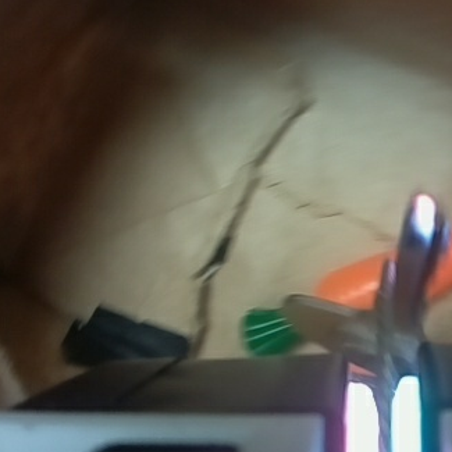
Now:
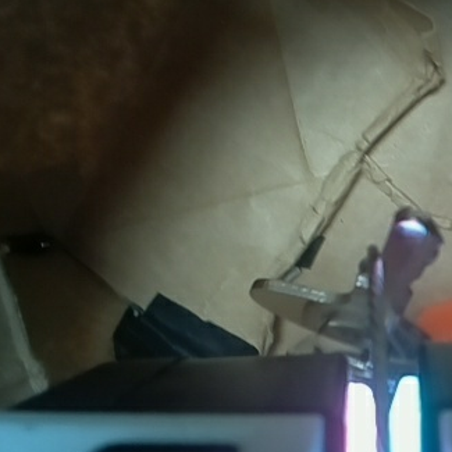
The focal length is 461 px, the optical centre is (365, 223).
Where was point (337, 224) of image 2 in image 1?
[243, 224]
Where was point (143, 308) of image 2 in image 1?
[87, 318]
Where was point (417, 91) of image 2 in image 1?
[289, 111]
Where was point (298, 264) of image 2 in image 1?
[215, 261]
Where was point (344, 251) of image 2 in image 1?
[251, 245]
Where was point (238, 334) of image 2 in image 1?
[169, 329]
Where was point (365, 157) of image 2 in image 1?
[256, 168]
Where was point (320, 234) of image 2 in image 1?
[227, 234]
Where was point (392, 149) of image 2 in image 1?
[278, 158]
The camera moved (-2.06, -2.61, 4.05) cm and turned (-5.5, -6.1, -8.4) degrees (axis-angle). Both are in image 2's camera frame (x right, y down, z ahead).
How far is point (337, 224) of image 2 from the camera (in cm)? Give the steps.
In image 1: (243, 224)
Lens distortion: small
Without the rotation = (243, 224) rotated by (5.5, 6.1, 8.4) degrees = (298, 166)
Shift in y = 166 - 224 = -58 px
Pixels from centre = 166 - 223 = -57 px
Depth = (focal length * move down - pixels from centre * move ahead) / shift = (461 * (-2.61) - (-57) * 4.05) / (-58) = (-1203.21 - (-230.85)) / (-58) = -972.36 / (-58) = 16.8 cm
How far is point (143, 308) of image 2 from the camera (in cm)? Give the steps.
In image 1: (87, 318)
Lens distortion: too large to triangulate
Depth ≈ 17.7 cm
